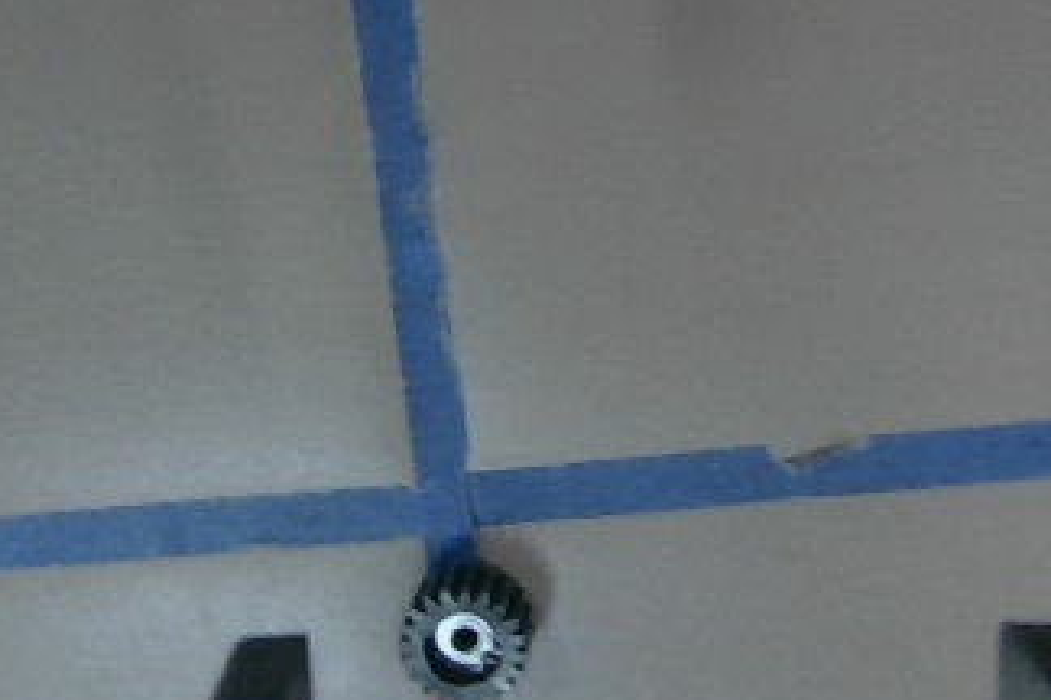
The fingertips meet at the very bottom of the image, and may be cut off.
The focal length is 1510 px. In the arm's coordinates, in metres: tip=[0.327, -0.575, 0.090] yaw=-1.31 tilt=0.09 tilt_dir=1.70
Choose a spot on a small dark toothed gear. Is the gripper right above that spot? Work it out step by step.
Small dark toothed gear: pixel (471, 614)
Where the gripper would land: (661, 441)
Error right in the image: about -0.032 m
Error up in the image: about -0.029 m
Image right, in the arm's axes = (cos(yaw), sin(yaw)) = (cos(-1.31), sin(-1.31)) = (0.258, -0.966)
Image up, in the arm's axes = (-sin(yaw), cos(yaw)) = (0.966, 0.258)
Move = error right * image right + error up * image up = -0.032 * (0.258, -0.966) + (-0.029) * (0.966, 0.258) = (-0.036, 0.023) m
Goal = tip + move = (0.327, -0.575) + (-0.036, 0.023) = (0.291, -0.552) m
Distance to move = sqrt((-0.036)^2 + 0.023^2) = 0.043 m
Lined up (within 0.02 m)? 0.043 >= 0.02, so no
